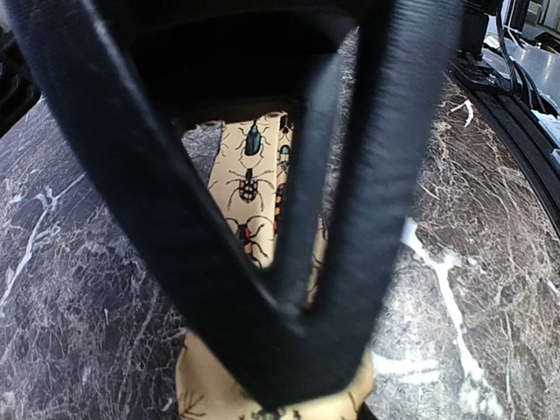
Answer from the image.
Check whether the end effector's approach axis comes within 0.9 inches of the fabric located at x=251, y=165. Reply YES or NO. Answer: NO
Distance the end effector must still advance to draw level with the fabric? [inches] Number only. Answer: 3.5
